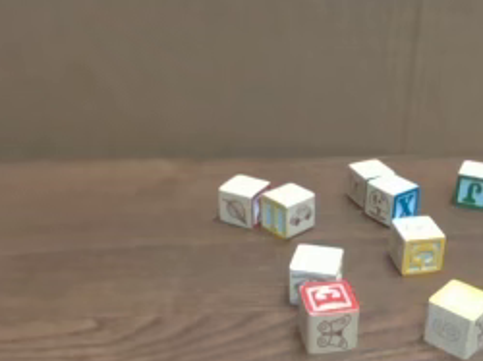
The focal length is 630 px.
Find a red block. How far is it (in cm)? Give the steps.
Location: (329, 317)
Opposite edges: (326, 281), (331, 352)
Apparent size = √((331 - 326)² + (352 - 281)²) = 71 px
Actual size ≈ 4.2 cm
Distance from the camera = focal length × actual size / apparent size = 630 × 4.2 / 71 = 37.3 cm
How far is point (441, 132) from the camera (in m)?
0.64
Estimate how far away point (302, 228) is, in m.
0.49
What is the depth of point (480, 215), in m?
0.53
